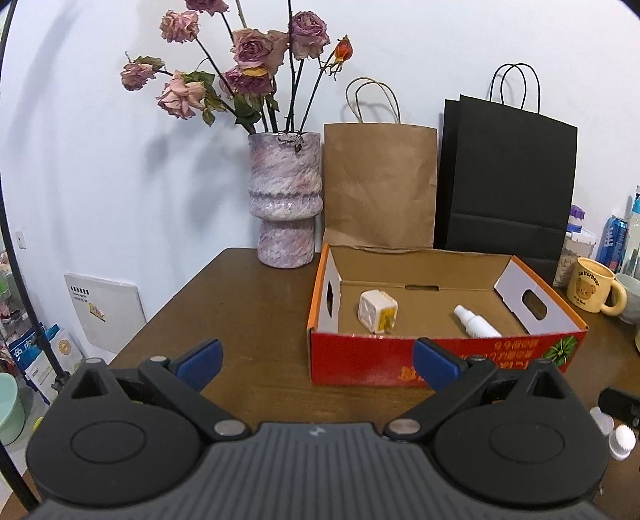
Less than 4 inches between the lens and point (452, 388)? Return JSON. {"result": true}
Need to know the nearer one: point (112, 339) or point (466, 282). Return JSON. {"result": "point (466, 282)"}
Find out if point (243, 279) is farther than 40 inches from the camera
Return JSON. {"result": false}
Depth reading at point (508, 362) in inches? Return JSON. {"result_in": 10.1}
